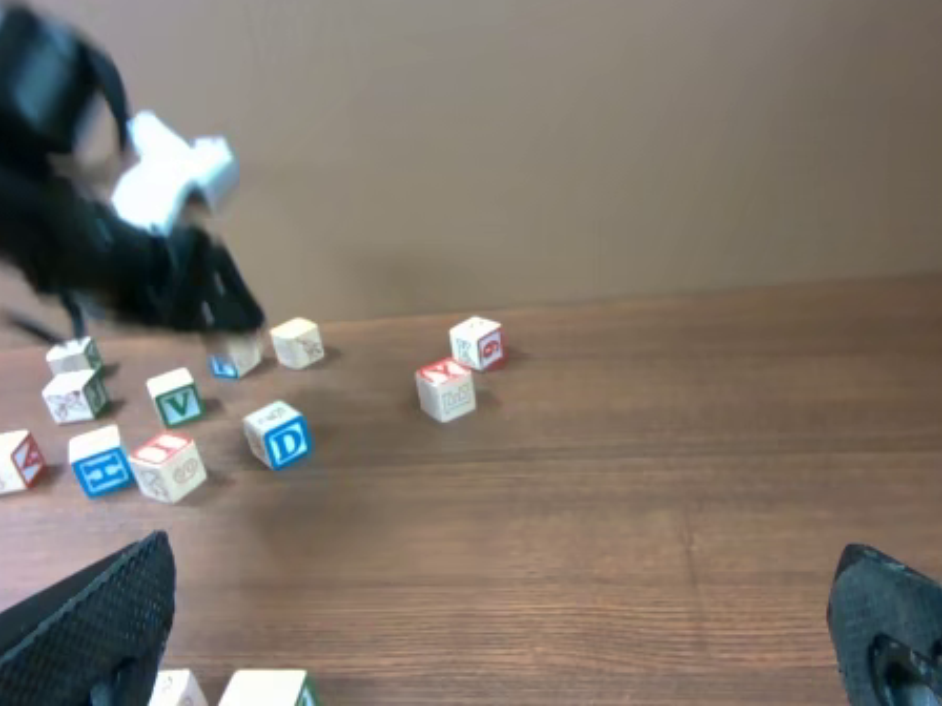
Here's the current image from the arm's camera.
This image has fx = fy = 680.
Q1. To tow the pale block located at (446, 387) farther from the blue-marked cube located at (272, 425), which way should the robot drag it, left or right?
A: right
B: left
A1. A

Q2. Printed on a clear overhead transparency and flipped over, which side of the pale block located at (446, 387) would the blue-marked cube located at (272, 425) show up on, right or left?
A: right
B: left
A2. A

